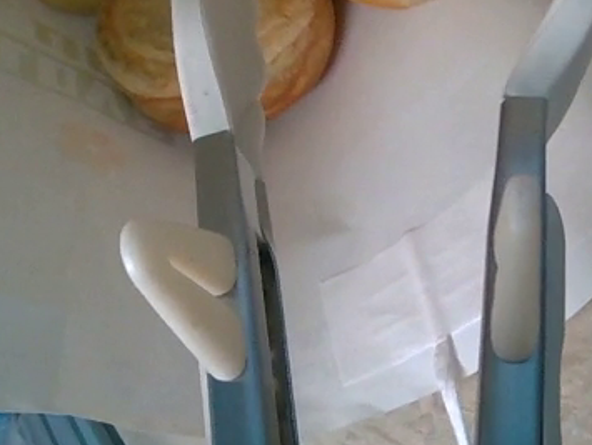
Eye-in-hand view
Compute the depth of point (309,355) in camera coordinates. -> About 24.6cm
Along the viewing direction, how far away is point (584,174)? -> About 17.2cm
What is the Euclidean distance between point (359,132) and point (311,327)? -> About 7.5cm
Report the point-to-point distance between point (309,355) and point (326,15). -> About 12.3cm
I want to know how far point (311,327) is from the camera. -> About 24.6cm
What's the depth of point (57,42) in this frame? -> About 25.7cm
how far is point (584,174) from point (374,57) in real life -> About 9.4cm
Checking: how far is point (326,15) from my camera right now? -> About 23.0cm
